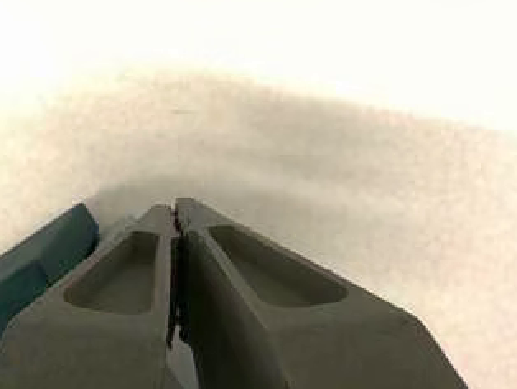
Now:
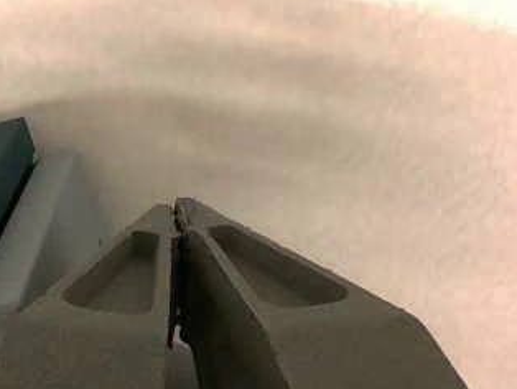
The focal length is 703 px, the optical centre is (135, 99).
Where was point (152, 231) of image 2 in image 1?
on the gripper
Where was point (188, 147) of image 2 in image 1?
out of view
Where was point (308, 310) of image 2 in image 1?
on the gripper
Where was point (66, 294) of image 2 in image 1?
on the gripper
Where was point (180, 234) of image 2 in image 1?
on the gripper
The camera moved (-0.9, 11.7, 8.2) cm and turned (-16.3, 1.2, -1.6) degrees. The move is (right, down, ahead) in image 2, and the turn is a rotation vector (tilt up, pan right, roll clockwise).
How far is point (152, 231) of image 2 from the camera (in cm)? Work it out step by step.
Same point in image 1: it moves with the camera, so can't triangulate
Depth by eye ~ 11.4 cm
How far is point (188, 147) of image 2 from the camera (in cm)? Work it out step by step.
Same point in image 1: out of view, so can't triangulate
Depth by eye ~ 19.6 cm
